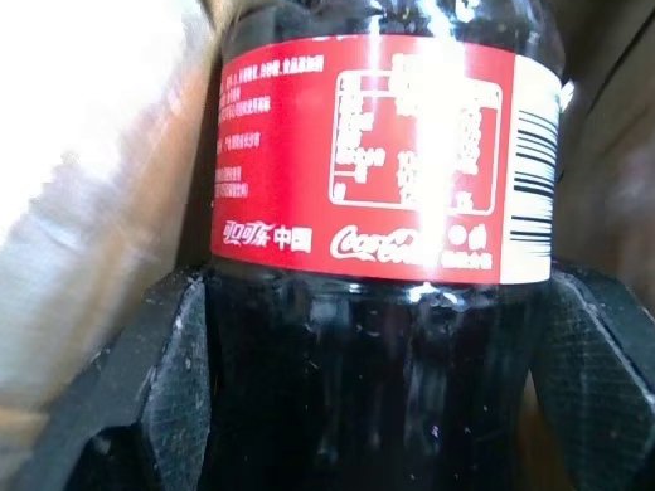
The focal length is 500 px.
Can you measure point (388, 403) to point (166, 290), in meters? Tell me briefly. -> Just about 0.037 m.
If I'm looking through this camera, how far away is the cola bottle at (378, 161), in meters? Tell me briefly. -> Depth: 0.066 m.
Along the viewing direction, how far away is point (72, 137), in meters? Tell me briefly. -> Looks like 0.063 m.
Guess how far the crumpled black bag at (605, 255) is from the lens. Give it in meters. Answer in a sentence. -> The camera can't see the crumpled black bag from here.
